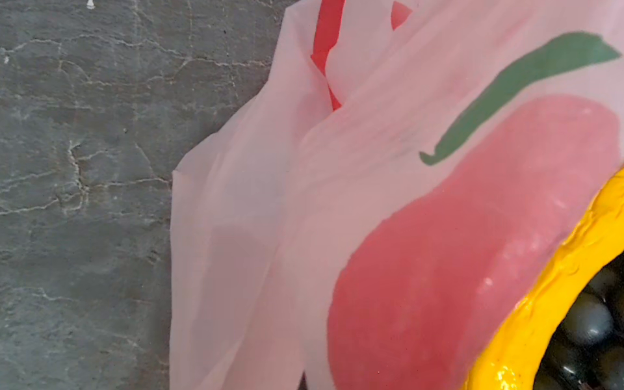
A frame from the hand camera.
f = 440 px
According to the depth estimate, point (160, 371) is 159 mm from the camera.
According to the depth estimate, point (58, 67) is 153 mm from the camera.
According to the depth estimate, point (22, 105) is 150 mm from the camera.
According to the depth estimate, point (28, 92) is 151 mm from the camera.
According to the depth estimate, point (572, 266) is 162 mm from the camera.
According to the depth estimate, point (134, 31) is 159 mm from the camera.
